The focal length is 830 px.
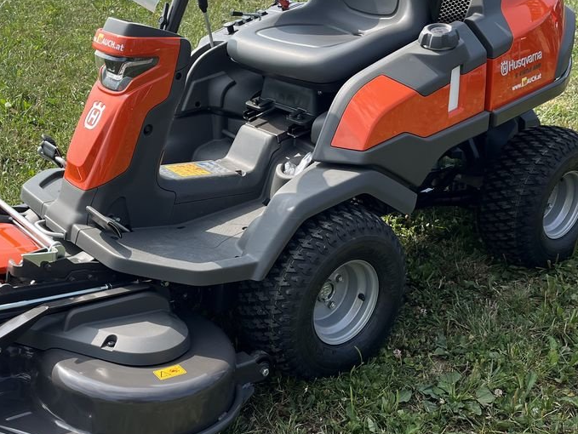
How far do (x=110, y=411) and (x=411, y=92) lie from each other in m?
1.54

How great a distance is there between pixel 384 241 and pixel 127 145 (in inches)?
37.5

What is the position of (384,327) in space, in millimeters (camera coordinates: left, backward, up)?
(-346, -3081, -402)

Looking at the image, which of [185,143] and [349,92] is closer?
[349,92]

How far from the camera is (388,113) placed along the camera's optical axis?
2.95 meters

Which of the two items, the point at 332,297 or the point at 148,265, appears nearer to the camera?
the point at 148,265

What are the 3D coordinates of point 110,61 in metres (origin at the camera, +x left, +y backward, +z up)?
(0.59, -2.68, 0.51)

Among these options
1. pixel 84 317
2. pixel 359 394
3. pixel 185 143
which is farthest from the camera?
pixel 185 143

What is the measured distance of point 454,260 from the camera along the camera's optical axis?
379 cm

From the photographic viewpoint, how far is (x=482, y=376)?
9.97 feet

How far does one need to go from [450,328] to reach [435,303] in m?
0.18

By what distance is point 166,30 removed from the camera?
2.85 metres

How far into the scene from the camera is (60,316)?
8.12 ft

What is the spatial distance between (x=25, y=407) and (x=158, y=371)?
0.41m

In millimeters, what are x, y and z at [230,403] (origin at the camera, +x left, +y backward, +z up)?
(181, -2545, -571)

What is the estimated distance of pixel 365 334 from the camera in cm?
304

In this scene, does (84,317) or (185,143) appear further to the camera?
(185,143)

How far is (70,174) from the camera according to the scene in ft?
9.07

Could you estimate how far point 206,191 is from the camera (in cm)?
307

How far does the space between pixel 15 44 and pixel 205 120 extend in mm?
3953

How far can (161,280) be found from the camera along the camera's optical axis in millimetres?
2604

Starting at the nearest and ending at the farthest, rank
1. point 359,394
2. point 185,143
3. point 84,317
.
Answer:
point 84,317 → point 359,394 → point 185,143

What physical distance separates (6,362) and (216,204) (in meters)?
1.01
